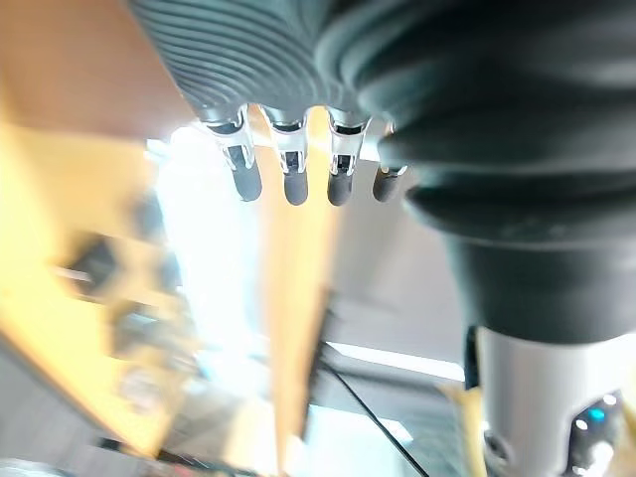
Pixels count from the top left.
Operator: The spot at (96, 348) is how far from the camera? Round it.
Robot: 0.66 m
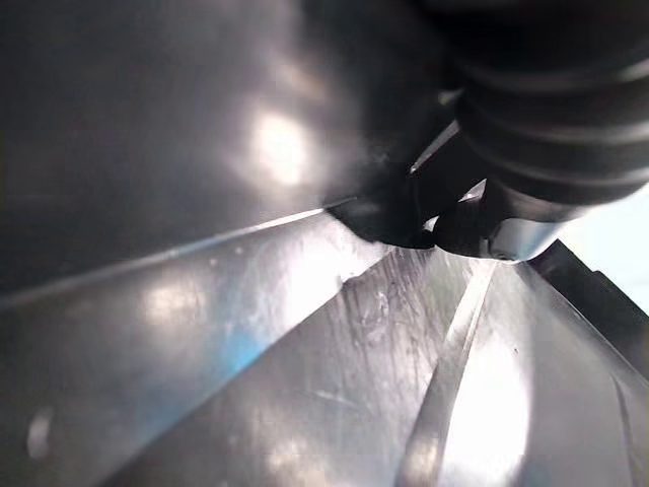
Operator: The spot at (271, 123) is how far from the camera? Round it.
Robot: 0.05 m
